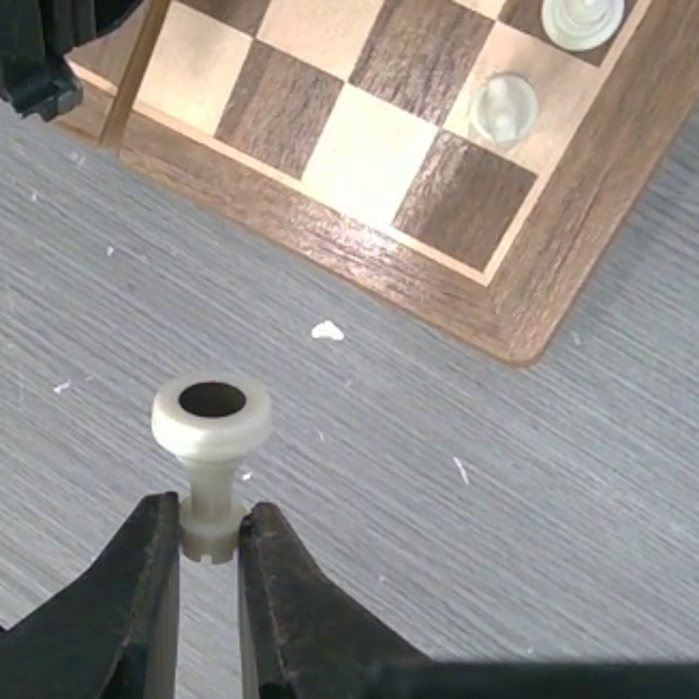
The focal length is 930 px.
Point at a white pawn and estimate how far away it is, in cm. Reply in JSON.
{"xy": [212, 405], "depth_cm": 13.3}
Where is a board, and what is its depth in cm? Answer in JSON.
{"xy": [283, 88], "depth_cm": 26.8}
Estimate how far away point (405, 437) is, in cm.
31.6
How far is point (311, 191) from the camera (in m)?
0.27
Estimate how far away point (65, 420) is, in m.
0.36
